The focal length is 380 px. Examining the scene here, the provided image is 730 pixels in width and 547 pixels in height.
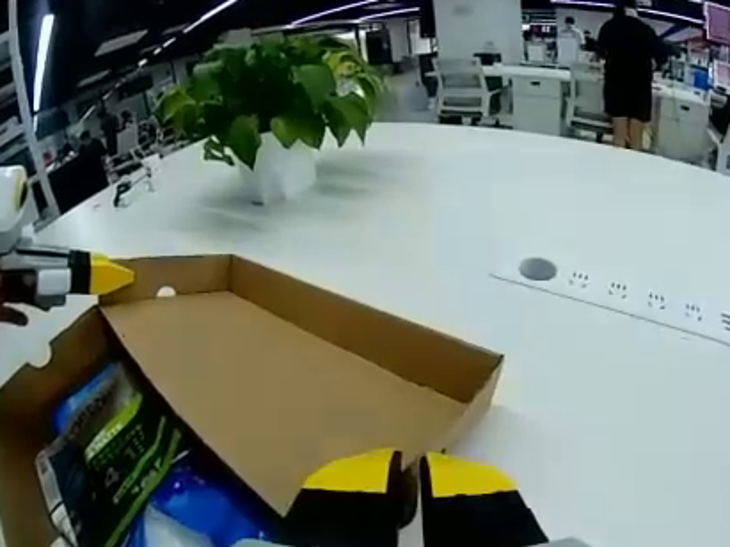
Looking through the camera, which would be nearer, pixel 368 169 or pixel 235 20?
pixel 368 169

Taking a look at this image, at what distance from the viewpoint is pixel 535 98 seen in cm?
247.3

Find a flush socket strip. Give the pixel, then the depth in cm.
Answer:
[640,302], 28.2 cm

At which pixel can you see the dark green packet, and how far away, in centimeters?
(125,455), 18.3 centimeters

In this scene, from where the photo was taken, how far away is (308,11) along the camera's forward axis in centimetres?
514.4

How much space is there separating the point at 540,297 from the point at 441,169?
38.7 cm

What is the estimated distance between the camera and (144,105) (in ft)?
16.855

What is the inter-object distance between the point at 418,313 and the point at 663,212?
41.4 centimetres

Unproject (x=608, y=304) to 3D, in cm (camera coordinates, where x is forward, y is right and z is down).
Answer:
(29.0, 22.2, 2.7)

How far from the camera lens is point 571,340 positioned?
268 mm

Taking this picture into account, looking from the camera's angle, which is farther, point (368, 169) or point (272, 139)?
point (368, 169)

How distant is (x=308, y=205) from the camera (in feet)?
1.954

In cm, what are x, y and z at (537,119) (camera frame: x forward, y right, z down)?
(255.4, 132.4, -123.8)

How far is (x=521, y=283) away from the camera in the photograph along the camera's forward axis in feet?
1.118

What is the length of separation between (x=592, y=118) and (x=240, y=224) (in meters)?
2.848

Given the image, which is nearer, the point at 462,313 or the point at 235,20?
the point at 462,313

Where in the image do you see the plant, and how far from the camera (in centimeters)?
(283,91), 50.1 centimeters

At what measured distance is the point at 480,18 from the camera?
4274 millimetres

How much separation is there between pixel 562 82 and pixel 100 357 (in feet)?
10.064

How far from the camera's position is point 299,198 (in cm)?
63.0
